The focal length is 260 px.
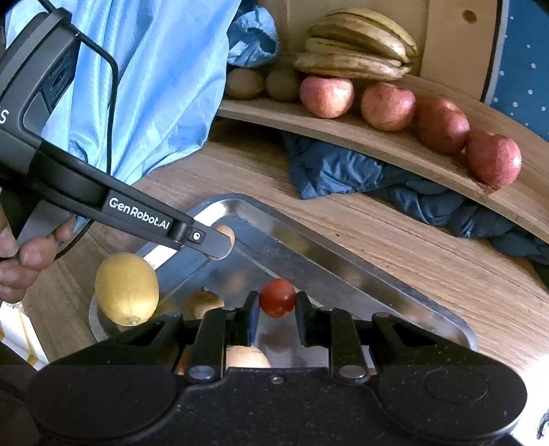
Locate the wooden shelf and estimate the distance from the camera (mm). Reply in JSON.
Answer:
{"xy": [377, 144], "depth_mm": 250}

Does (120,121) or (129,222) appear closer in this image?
(129,222)

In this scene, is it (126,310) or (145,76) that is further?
(145,76)

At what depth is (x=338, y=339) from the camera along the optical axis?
7.3cm

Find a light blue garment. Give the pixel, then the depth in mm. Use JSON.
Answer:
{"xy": [154, 86], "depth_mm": 271}

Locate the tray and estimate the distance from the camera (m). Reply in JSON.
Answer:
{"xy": [343, 271], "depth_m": 0.216}

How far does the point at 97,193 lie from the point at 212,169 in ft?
0.870

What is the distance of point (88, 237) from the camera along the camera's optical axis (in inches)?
10.01

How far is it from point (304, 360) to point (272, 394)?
0.138 meters

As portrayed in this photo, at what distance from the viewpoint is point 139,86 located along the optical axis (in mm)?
252

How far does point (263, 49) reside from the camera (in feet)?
0.962

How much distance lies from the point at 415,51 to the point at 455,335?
0.316 metres

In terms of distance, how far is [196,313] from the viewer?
0.183 meters

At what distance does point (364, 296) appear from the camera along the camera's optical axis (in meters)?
0.205

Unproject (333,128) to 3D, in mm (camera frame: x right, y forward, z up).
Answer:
(64, 273, 125)

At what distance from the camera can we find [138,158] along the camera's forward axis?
0.286m

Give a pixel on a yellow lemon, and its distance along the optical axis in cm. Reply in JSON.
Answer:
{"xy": [127, 288], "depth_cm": 16.1}

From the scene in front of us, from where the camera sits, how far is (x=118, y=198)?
0.281 ft

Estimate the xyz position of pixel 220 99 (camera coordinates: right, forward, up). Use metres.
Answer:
(-0.081, 0.322, 0.196)

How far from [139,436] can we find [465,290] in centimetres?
27.5

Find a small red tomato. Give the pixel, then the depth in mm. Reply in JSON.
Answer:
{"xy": [277, 297], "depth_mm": 135}

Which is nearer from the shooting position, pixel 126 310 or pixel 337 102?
pixel 126 310

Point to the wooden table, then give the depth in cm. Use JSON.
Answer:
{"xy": [412, 261], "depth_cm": 23.0}
